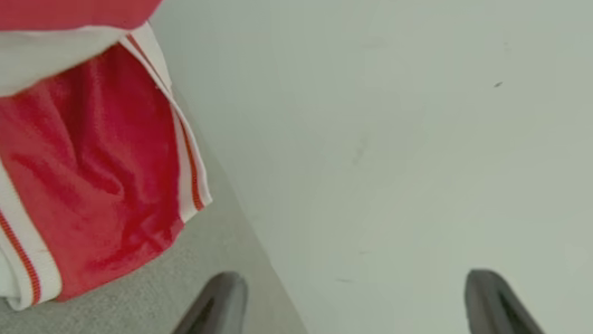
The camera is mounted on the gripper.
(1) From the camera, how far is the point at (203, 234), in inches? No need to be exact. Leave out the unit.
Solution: 13
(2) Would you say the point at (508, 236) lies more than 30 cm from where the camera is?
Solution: Yes
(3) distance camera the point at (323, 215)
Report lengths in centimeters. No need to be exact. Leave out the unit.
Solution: 65
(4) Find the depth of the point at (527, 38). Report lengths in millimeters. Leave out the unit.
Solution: 563
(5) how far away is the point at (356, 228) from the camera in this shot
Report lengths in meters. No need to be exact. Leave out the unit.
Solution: 0.66
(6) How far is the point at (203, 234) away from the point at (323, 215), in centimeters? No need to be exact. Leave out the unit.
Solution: 34
